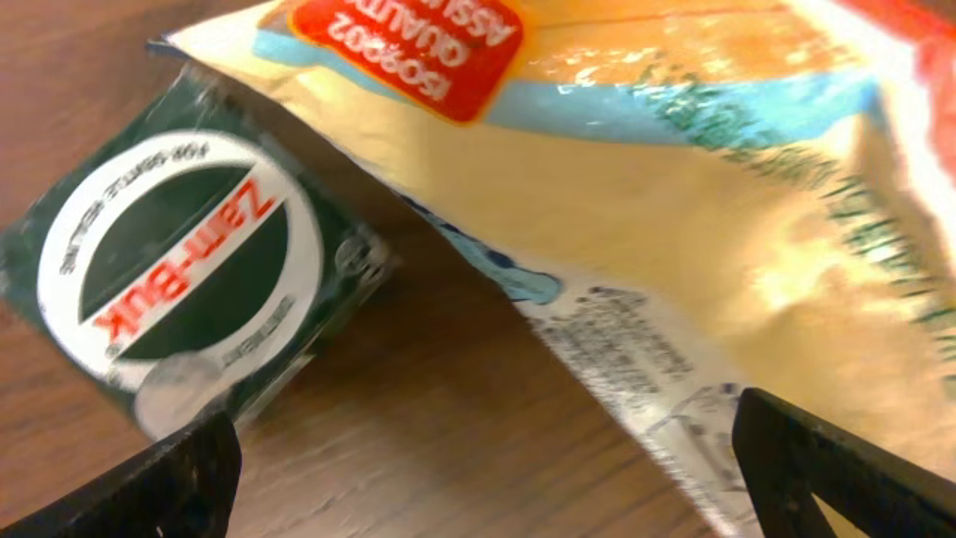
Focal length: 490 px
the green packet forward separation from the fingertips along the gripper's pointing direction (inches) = 1
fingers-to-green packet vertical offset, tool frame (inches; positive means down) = -1
